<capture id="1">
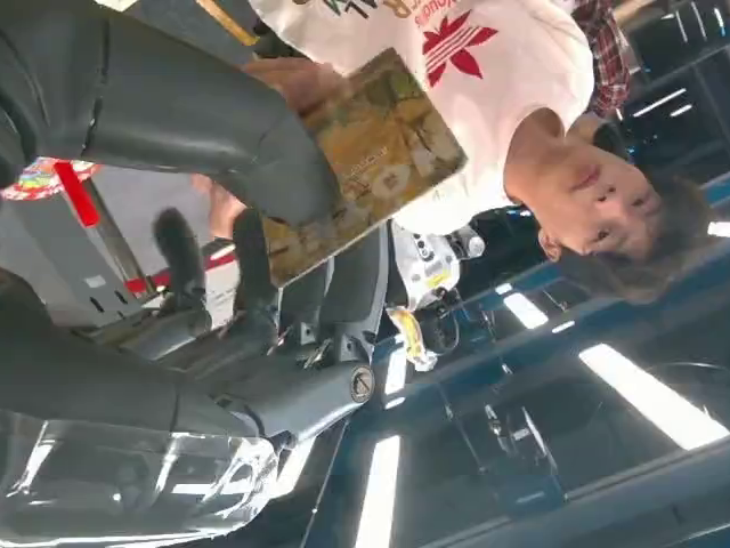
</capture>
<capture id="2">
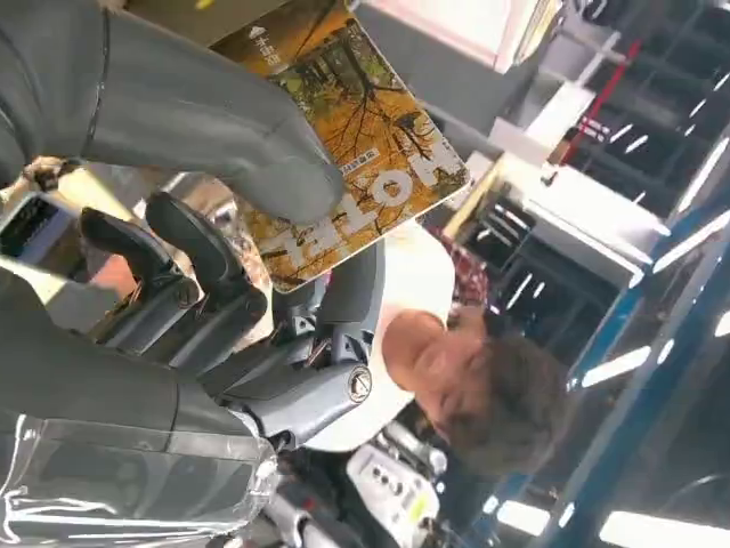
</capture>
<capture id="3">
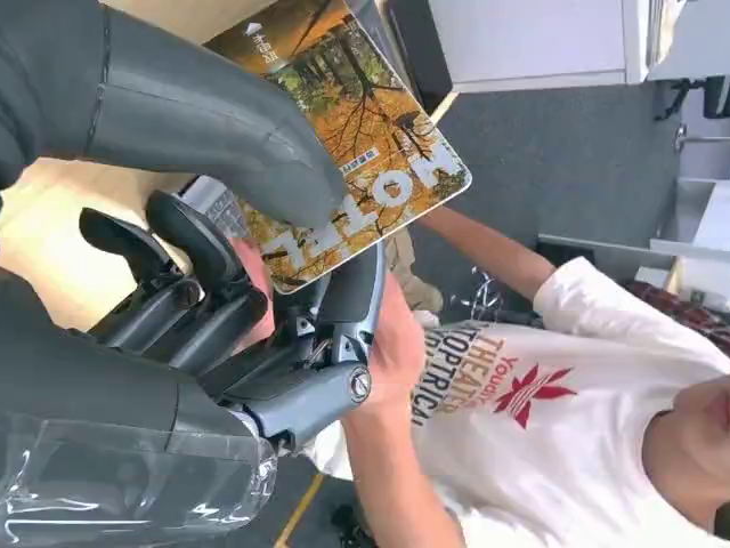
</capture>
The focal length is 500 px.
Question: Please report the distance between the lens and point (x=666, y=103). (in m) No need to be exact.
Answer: About 4.5 meters.

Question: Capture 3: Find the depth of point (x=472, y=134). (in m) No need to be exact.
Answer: It's 2.2 meters away.

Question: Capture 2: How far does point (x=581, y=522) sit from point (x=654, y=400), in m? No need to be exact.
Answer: About 1.0 meters, straight-line.

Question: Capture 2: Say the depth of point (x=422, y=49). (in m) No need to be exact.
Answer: The camera is 2.8 meters from point (x=422, y=49).

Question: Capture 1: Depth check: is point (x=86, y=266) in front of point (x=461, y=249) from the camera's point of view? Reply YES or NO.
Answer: YES

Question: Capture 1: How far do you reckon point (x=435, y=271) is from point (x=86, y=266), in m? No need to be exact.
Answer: Roughly 1.2 meters in a straight line.

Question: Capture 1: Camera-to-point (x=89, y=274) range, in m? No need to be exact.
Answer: Looks like 1.2 meters.

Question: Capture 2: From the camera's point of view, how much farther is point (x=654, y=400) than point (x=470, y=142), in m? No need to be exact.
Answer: 0.6 meters, approximately.

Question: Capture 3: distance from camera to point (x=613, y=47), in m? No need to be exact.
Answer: About 0.6 meters.

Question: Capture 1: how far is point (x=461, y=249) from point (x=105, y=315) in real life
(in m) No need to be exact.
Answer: Best guess: 1.4 meters.

